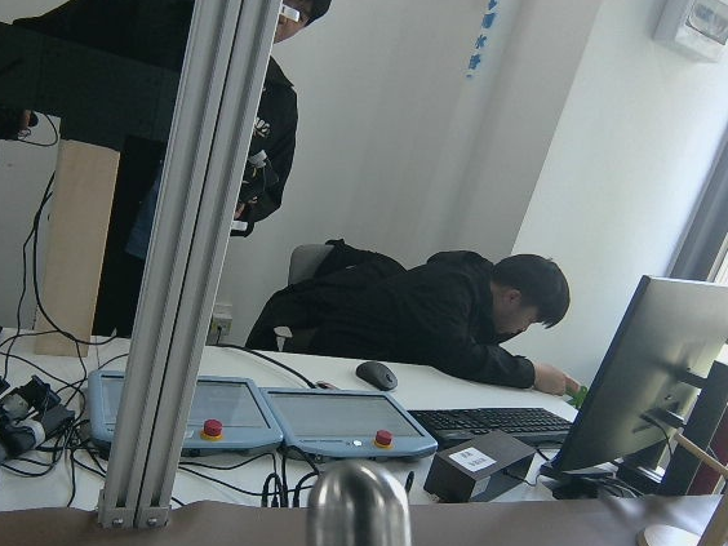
Work out how long the wooden stand at 87,168 is. (Unit: inches) Answer in JSON.
Answer: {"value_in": 13.3}
Is the breadth of the wooden stand at 87,168 smaller than 3 inches? Answer in JSON.
Answer: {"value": false}
Work out how far the wooden stand at 87,168 is from the camera's viewpoint. (Unit: inches) Answer in JSON.
Answer: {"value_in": 40.5}
